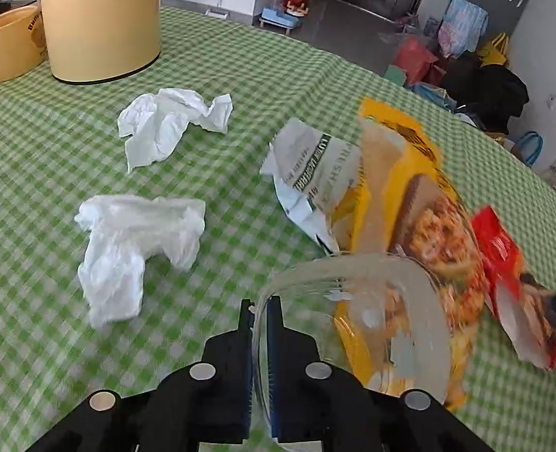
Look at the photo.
The scene depth at the counter near column 0, row 347 is twelve centimetres.
As for the spot at pixel column 362, row 77 and the spot at pixel column 92, row 278, the farther away is the spot at pixel column 362, row 77.
Measured from the camera, the spot at pixel column 47, row 3 is twenty centimetres away.
